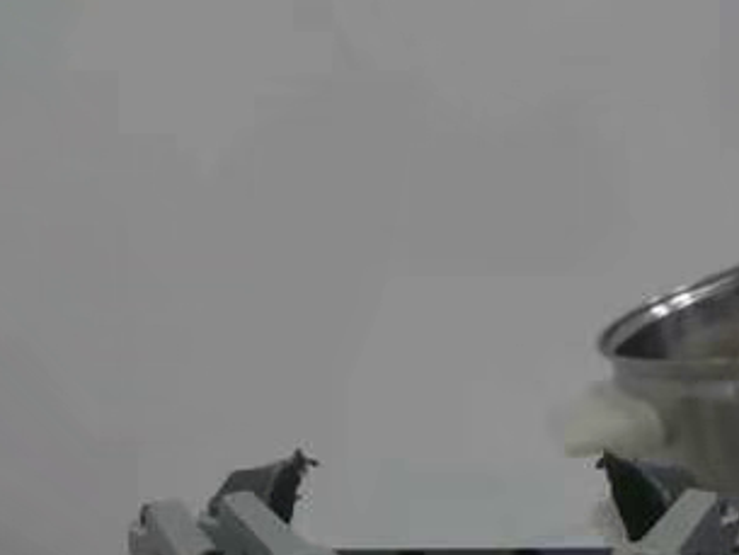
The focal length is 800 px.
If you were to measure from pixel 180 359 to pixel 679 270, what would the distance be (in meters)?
0.458

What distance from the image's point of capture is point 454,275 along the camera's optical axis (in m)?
0.709

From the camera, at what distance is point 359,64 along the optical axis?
0.694 m

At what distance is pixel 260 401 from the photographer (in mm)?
712

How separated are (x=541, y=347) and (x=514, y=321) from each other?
0.035 meters

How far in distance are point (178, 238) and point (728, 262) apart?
49.9 centimetres

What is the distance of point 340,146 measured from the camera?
2.292 feet

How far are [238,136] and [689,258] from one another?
42.0cm

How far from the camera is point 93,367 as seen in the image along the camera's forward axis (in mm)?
709

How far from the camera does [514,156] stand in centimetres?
70.4

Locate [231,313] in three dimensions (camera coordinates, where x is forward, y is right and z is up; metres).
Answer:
(0.707, -0.120, -0.032)

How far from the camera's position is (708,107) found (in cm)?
71.7

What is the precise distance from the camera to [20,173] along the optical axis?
697 millimetres

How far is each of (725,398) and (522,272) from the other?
0.405 m

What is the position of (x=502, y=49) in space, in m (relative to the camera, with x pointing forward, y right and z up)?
(0.698, 0.117, 0.198)

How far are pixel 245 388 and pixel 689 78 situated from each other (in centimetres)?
48.7

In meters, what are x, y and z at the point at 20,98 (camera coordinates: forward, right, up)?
(0.693, -0.294, 0.151)

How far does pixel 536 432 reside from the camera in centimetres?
71.8
